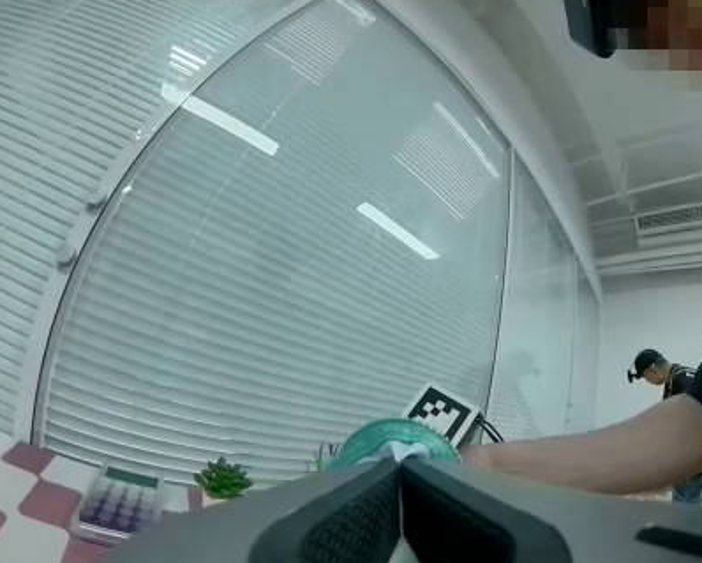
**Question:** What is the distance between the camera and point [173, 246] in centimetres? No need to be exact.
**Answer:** 42 cm

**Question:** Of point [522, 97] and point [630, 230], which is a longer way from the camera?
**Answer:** point [630, 230]

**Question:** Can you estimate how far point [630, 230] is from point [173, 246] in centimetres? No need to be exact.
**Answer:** 357 cm

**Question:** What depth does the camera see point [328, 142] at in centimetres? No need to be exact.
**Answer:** 61 cm

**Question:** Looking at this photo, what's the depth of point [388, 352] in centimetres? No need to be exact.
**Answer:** 60 cm

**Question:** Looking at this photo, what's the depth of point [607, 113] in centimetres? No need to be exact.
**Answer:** 137 cm

